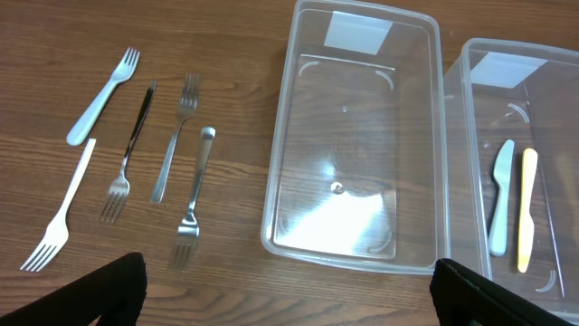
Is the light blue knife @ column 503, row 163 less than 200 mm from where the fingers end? no
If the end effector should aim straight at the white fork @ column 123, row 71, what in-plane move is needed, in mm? left: 241 mm, up: 7 mm
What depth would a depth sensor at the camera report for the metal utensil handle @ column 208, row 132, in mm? about 404 mm
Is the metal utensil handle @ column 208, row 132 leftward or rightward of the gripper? left
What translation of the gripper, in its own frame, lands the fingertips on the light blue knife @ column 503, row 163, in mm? right: 303 mm, down: 109 mm, forward: 303 mm
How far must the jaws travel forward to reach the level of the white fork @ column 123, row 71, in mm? about 363 mm
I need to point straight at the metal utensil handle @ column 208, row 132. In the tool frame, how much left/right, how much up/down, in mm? left: 113 mm, down: 67 mm
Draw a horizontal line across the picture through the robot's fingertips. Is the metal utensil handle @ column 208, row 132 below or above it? above
